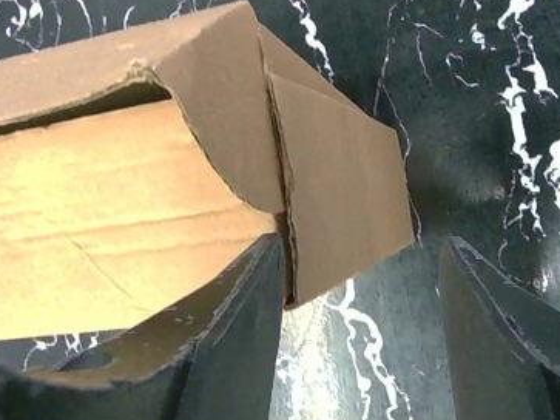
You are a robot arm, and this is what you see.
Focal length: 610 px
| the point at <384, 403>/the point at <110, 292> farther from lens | point at <384, 403> |
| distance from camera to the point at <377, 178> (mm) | 264 |
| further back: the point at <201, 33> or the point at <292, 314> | point at <292, 314> |
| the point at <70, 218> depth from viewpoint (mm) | 180 |
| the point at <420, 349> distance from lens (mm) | 322 |
